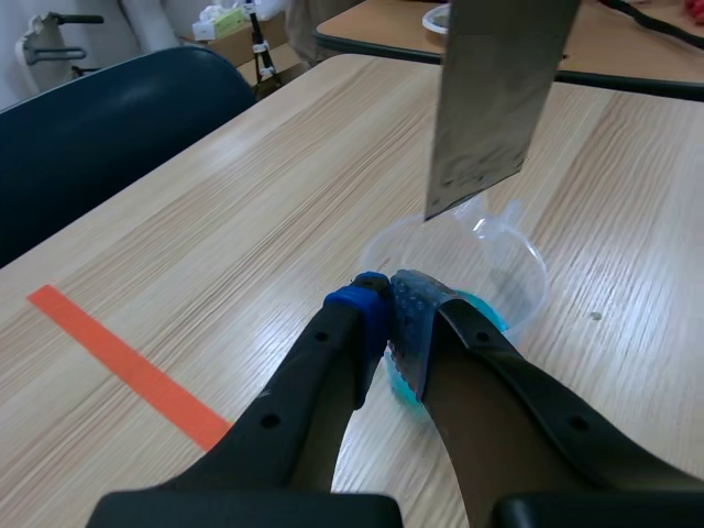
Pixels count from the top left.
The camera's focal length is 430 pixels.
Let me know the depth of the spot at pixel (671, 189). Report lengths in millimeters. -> Roughly 364 millimeters
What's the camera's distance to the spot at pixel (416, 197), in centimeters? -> Roughly 39.6 centimeters
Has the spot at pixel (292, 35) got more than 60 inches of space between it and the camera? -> No
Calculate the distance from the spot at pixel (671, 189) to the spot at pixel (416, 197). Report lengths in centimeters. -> Roughly 21.6 centimeters
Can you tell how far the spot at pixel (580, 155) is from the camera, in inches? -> Roughly 16.2 inches
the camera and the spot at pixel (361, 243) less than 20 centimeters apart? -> No
